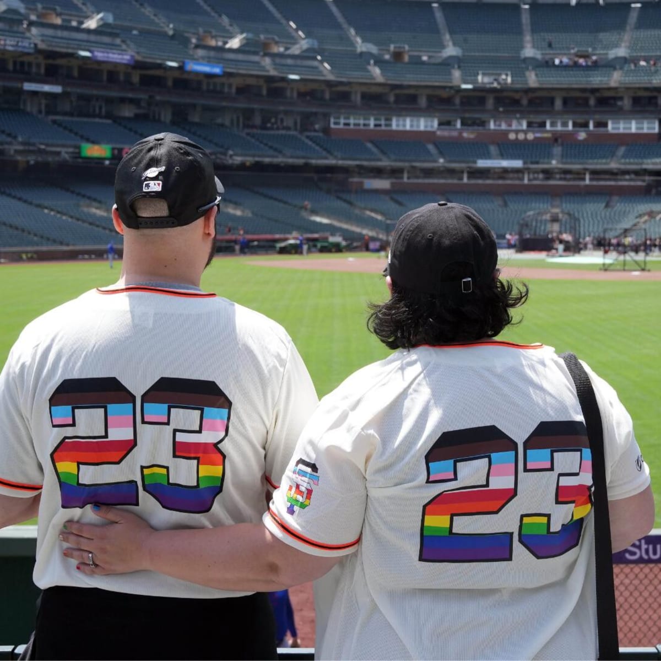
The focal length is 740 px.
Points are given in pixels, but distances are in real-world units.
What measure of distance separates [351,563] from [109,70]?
63.8 meters

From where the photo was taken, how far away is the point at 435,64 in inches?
2803

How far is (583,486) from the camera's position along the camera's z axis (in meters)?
2.14

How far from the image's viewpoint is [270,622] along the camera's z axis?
96.3 inches

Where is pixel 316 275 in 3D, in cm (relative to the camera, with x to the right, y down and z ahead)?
(-61, -240, 3200)

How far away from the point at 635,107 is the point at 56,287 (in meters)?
62.2

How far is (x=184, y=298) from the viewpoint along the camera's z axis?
7.73 feet

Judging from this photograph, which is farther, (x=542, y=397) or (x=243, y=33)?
(x=243, y=33)

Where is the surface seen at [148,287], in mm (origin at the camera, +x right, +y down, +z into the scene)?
(-585, -137, 2373)

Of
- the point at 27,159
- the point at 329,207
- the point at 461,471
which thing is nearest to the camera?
the point at 461,471

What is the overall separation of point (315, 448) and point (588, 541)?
35.8 inches

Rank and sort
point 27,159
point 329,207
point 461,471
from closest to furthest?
point 461,471, point 27,159, point 329,207

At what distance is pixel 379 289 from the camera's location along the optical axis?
2558 centimetres

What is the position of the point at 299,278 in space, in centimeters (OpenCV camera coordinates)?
(-123, -207, 2973)

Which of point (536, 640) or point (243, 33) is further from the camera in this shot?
point (243, 33)

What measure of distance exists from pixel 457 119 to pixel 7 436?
72.7 m

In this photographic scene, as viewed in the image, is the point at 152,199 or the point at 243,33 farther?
the point at 243,33

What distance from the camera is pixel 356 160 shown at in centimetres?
6644

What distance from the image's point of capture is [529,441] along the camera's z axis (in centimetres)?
205

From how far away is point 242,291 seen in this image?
24.1 metres

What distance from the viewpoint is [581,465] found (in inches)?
83.4

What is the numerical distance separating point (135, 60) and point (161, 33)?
713cm

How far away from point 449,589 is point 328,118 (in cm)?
7106
